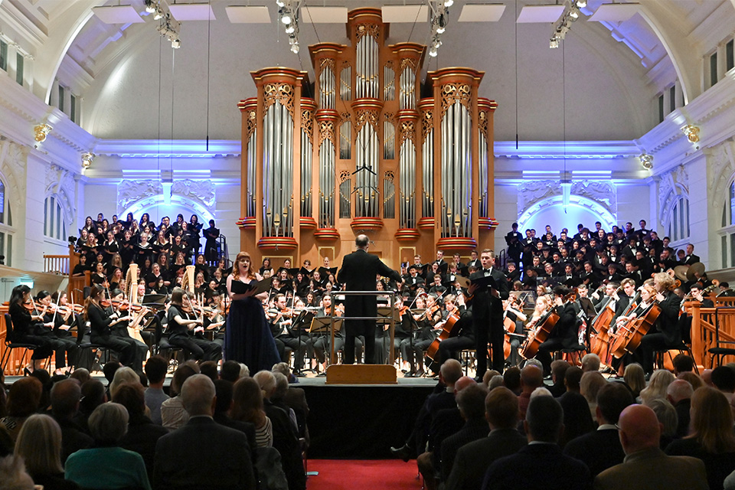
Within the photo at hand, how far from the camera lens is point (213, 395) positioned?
3197mm

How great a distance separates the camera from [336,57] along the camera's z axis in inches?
591

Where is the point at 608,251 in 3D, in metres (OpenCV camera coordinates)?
(4.14, 0.11, 14.08)

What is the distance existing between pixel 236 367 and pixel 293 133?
10.1 meters

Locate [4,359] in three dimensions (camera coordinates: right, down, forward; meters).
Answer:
(-4.25, 1.34, 9.58)

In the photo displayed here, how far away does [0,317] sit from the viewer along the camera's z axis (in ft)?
33.1

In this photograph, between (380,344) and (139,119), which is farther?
(139,119)

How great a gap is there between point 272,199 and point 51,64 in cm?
480

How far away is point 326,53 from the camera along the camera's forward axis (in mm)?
14930

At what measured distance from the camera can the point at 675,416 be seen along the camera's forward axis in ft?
11.9

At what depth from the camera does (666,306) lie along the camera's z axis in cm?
783

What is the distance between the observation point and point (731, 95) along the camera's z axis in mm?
13242

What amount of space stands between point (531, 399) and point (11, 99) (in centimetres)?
1296

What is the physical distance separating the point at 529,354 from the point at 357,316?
7.85ft

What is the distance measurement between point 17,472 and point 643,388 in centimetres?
359

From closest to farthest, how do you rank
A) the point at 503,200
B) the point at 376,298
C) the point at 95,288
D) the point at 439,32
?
the point at 376,298 → the point at 95,288 → the point at 439,32 → the point at 503,200

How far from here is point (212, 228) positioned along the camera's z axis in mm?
15539

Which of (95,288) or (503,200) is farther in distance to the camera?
(503,200)

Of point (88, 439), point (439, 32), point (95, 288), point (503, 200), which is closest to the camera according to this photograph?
point (88, 439)

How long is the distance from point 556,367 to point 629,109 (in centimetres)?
1391

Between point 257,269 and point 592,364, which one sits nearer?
point 592,364

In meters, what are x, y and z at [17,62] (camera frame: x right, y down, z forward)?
(-6.18, -3.23, 14.47)

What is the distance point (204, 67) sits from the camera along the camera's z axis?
17.8 meters
